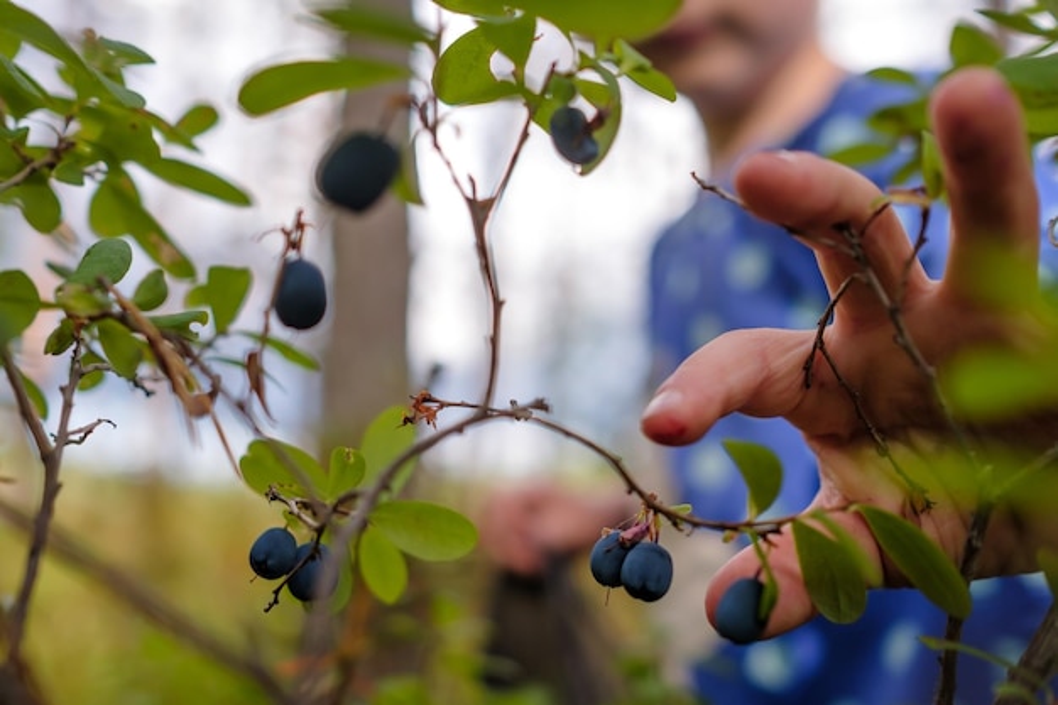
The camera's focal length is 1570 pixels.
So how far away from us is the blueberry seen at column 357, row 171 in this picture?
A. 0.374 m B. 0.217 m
B
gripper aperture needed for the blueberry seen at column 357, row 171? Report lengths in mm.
10 mm
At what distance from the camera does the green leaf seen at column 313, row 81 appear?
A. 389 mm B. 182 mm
B
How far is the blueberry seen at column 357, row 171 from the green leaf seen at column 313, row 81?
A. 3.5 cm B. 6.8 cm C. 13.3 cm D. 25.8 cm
A
